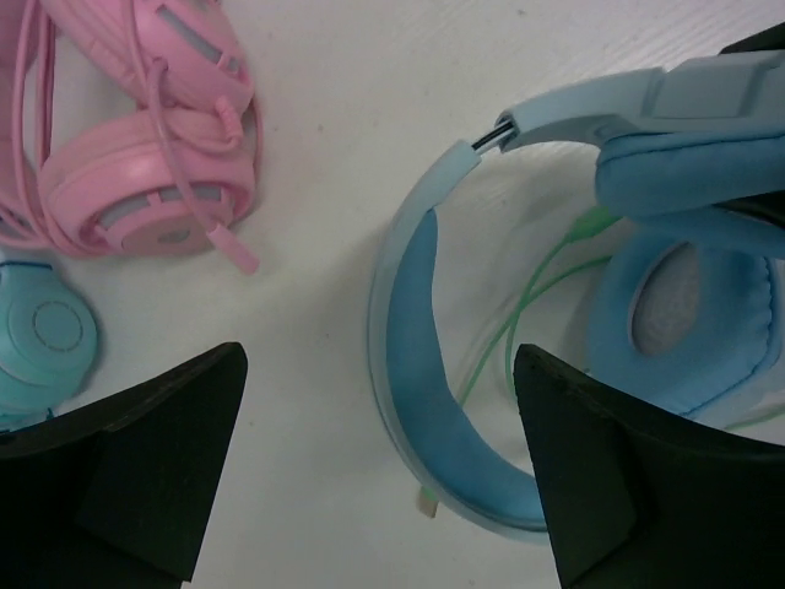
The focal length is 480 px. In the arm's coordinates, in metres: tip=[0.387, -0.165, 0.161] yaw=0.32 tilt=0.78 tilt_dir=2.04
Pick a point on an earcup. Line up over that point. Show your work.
Earcup: pixel (107, 189)
Where the gripper would land: (382, 346)
Error right in the image ≈ -0.133 m
Error up in the image ≈ 0.060 m
Image right, in the arm's axes = (cos(yaw), sin(yaw)) = (cos(0.32), sin(0.32)) = (0.949, 0.315)
Image up, in the arm's axes = (-sin(yaw), cos(yaw)) = (-0.315, 0.949)
Move = error right × image right + error up × image up = -0.133 × (0.949, 0.315) + 0.060 × (-0.315, 0.949) = (-0.145, 0.015) m
Goal = tip + move = (0.387, -0.165) + (-0.145, 0.015) = (0.242, -0.150) m
Length of the move = √((-0.145)² + 0.015²) = 0.146 m
Lined up before the move (within 0.02 m)? 0.146 ≥ 0.02, so no
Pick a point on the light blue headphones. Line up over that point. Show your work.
Light blue headphones: pixel (47, 330)
Where the gripper would land: (382, 346)
Error right in the image ≈ -0.227 m
Error up in the image ≈ -0.017 m (measured in the arm's xy plane; from this camera angle, the point appears above the landing spot)
Image right, in the arm's axes = (cos(yaw), sin(yaw)) = (cos(0.32), sin(0.32)) = (0.949, 0.315)
Image up, in the arm's axes = (-sin(yaw), cos(yaw)) = (-0.315, 0.949)
Move = error right × image right + error up × image up = -0.227 × (0.949, 0.315) + (-0.017) × (-0.315, 0.949) = (-0.210, -0.088) m
Goal = tip + move = (0.387, -0.165) + (-0.210, -0.088) = (0.177, -0.253) m
Length of the move = √((-0.210)² + (-0.088)²) = 0.228 m
Lined up before the move (within 0.02 m)? 0.228 ≥ 0.02, so no
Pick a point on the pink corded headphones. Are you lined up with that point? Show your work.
Pink corded headphones: pixel (156, 183)
Where the gripper would land: (382, 346)
Error right in the image ≈ -0.113 m
Error up in the image ≈ 0.063 m
Image right, in the arm's axes = (cos(yaw), sin(yaw)) = (cos(0.32), sin(0.32)) = (0.949, 0.315)
Image up, in the arm's axes = (-sin(yaw), cos(yaw)) = (-0.315, 0.949)
Move = error right × image right + error up × image up = -0.113 × (0.949, 0.315) + 0.063 × (-0.315, 0.949) = (-0.127, 0.024) m
Goal = tip + move = (0.387, -0.165) + (-0.127, 0.024) = (0.260, -0.141) m
Length of the move = √((-0.127)² + 0.024²) = 0.129 m
Lined up (within 0.02 m)? 0.129 ≥ 0.02, so no
